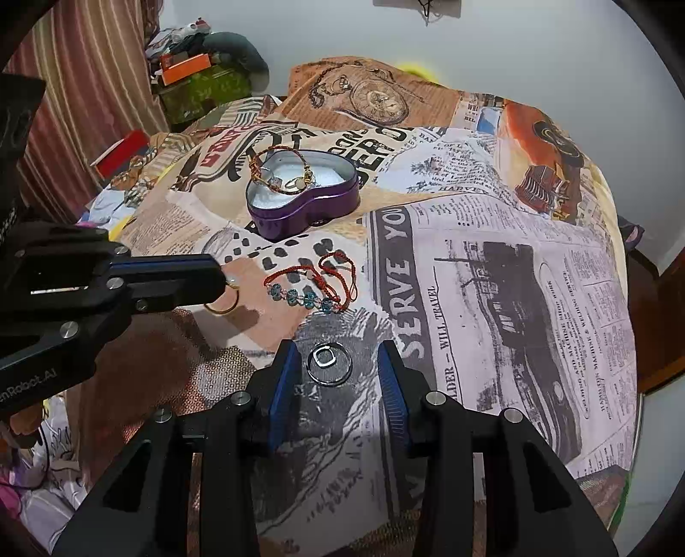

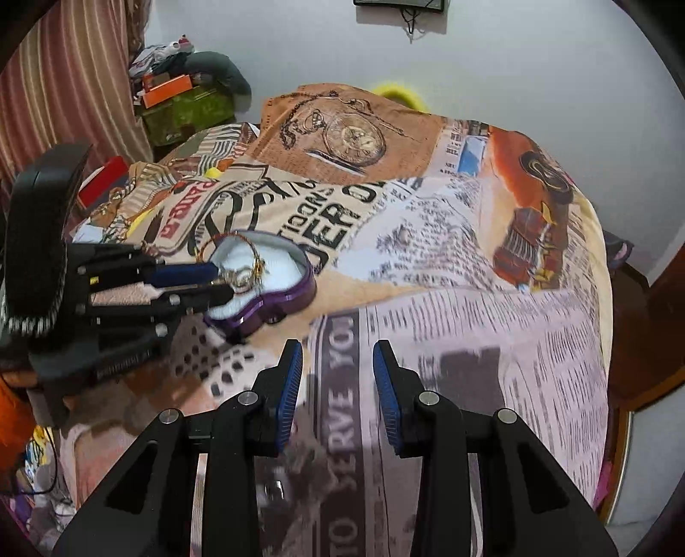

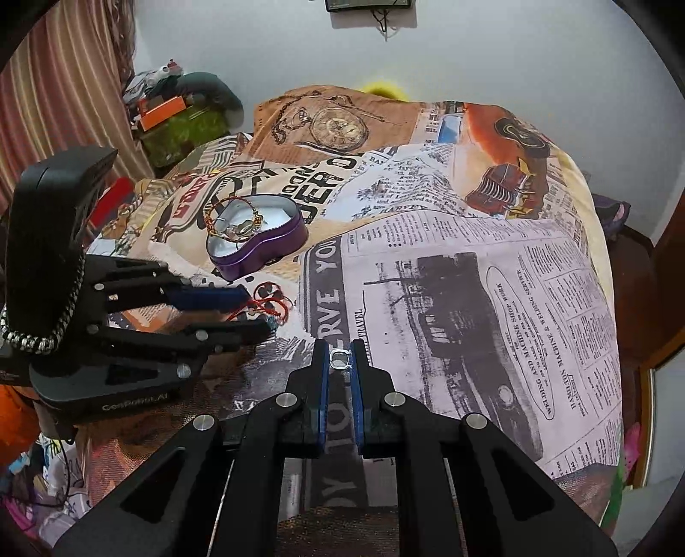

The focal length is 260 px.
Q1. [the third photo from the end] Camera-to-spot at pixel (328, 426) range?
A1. 10.1 centimetres

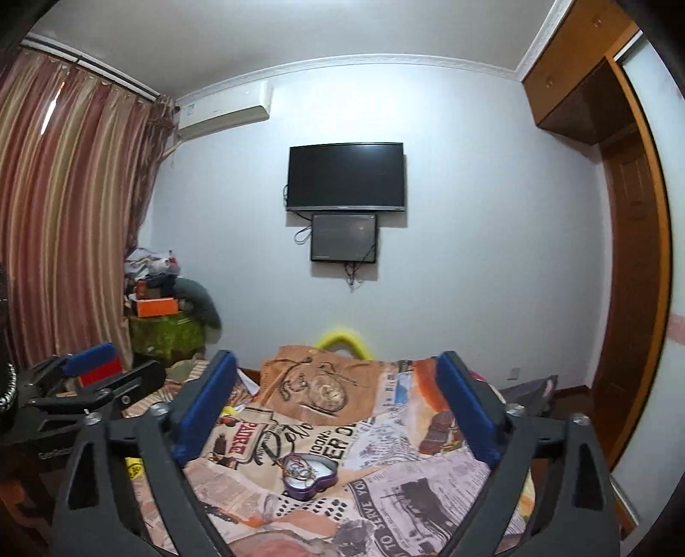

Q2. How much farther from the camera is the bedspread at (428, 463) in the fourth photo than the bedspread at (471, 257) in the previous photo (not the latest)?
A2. 20.7 centimetres

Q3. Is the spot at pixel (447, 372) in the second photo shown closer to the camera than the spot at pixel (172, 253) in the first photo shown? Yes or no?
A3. yes

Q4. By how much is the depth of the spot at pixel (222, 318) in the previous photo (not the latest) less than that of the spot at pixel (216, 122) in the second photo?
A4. 113.4 centimetres

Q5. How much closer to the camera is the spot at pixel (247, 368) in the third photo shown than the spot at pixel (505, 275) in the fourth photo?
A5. 128.5 centimetres

